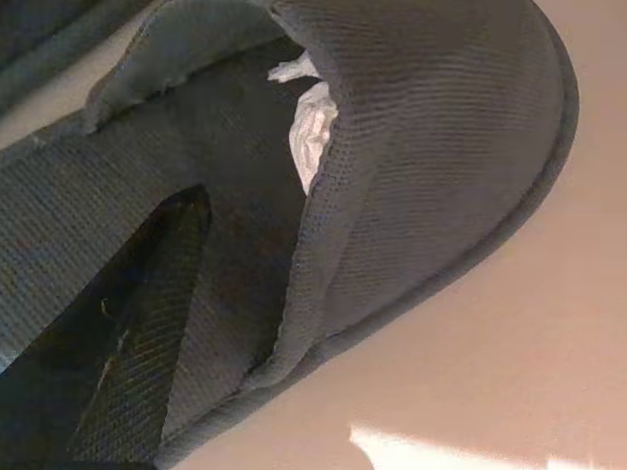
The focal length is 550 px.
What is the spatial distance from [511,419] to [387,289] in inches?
2.93

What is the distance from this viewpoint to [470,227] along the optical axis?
0.195 metres

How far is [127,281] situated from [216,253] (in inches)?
3.39

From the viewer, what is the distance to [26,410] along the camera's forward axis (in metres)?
0.070

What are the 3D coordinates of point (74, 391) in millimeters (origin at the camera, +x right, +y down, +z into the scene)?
(-29, 19, 72)

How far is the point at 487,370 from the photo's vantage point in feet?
0.667

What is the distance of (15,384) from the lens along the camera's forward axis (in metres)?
0.073

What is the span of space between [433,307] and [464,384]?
0.101 feet

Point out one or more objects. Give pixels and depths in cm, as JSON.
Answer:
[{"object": "shelf", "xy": [603, 341], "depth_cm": 22.1}]

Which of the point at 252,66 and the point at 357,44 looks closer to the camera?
the point at 357,44

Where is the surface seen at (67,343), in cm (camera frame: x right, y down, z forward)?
(-3.2, 1.4, 7.9)

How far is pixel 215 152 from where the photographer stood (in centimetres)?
18.6

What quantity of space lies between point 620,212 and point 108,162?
0.214 meters

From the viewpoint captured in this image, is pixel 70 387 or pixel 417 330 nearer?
pixel 70 387

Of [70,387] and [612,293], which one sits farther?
[612,293]

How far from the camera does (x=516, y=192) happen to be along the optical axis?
209 mm

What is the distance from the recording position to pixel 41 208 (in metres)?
0.165

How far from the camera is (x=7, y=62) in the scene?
18.1cm
